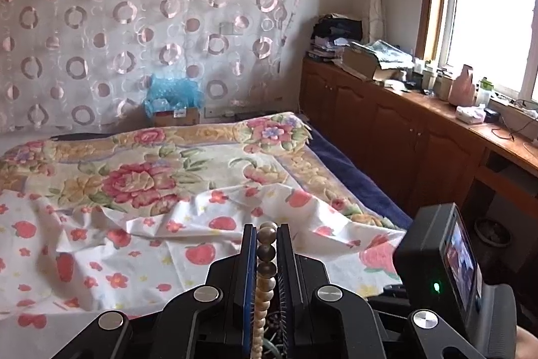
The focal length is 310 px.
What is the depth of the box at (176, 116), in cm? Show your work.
True span ≈ 29.5 cm
Edges: (152, 118), (200, 116)
Apparent span = √((200 - 152)² + (118 - 116)²) = 48 px
Distance = focal length × true span / apparent span = 310 × 29.5 / 48 = 190.5 cm
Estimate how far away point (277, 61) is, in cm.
216.6
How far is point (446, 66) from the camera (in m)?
1.733
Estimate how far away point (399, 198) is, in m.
1.609
